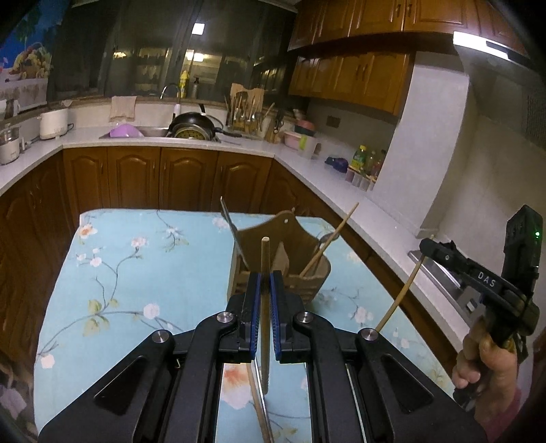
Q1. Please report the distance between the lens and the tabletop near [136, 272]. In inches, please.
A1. 14.0 in.

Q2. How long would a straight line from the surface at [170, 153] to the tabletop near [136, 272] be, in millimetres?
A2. 942 mm.

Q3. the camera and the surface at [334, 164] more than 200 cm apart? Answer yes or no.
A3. No.

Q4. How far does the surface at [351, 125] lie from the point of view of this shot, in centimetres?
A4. 136.4 cm.

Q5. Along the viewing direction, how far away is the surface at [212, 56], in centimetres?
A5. 134.5 cm.

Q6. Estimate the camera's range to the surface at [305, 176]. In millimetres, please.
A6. 1003 mm.

